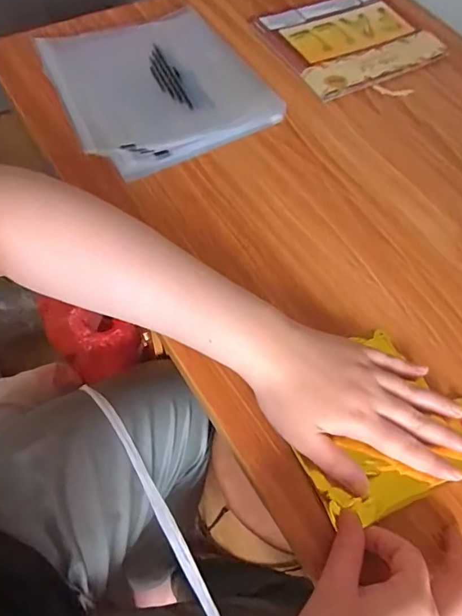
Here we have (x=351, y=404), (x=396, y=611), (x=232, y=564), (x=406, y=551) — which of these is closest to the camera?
(x=396, y=611)

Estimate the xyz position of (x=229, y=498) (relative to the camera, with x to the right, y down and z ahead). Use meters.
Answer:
(-0.002, 0.262, 0.588)

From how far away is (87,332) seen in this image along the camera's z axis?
62.4 cm

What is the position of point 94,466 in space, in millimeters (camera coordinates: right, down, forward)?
(-159, 187, 503)

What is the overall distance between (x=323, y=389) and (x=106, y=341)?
41.3 centimetres

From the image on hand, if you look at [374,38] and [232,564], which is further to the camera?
[232,564]

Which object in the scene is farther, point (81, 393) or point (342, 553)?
point (81, 393)

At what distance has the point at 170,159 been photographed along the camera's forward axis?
1.529 feet

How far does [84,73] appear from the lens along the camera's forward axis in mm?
528

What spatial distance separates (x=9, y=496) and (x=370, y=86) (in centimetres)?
60.5

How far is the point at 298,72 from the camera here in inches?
21.33

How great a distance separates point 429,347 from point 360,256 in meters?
0.105

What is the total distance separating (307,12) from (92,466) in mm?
628

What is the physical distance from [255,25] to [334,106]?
166 mm

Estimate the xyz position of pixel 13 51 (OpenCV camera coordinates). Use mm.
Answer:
(-245, -287, 527)

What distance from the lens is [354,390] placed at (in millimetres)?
317

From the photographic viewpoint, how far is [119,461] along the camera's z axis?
53.3 cm

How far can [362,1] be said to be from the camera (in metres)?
0.616

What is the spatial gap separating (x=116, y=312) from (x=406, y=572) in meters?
0.258

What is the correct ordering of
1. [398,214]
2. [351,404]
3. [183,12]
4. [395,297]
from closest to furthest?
[351,404] → [395,297] → [398,214] → [183,12]

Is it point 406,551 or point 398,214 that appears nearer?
point 406,551

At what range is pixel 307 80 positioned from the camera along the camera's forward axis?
0.534m

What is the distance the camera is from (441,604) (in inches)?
9.71
